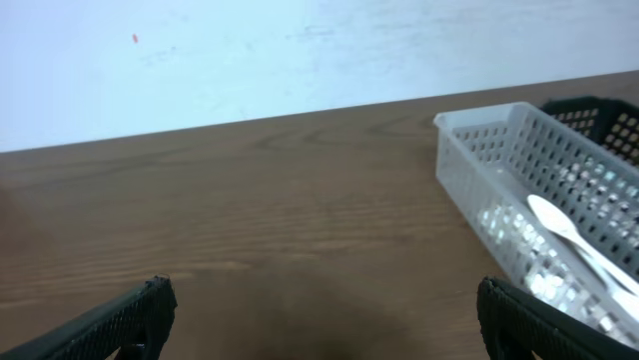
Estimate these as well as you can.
Query: how far the white basket at x=511, y=155 from gripper fingers
Result: roughly 435 millimetres
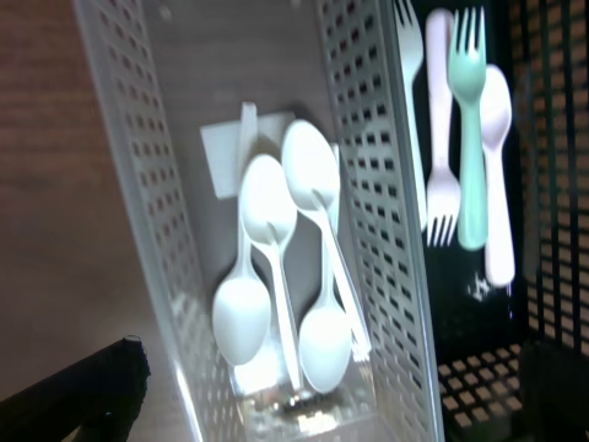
Query: how far the white fork at x=408, y=30 from gripper fingers
Result: roughly 218 millimetres
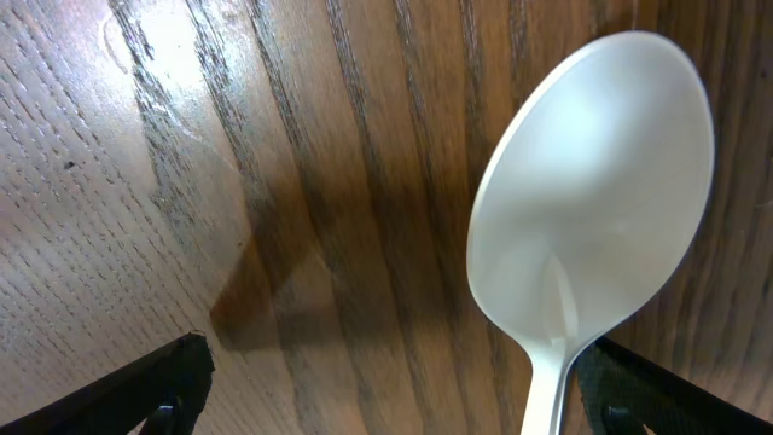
Query: how far the white utensil handle at x=548, y=369 from gripper fingers
Result: roughly 38 millimetres
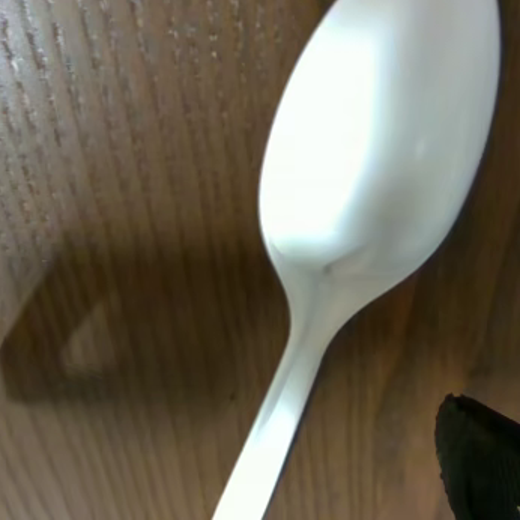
Query: how far the white utensil handle at x=307, y=359 from gripper fingers
Result: roughly 26 millimetres
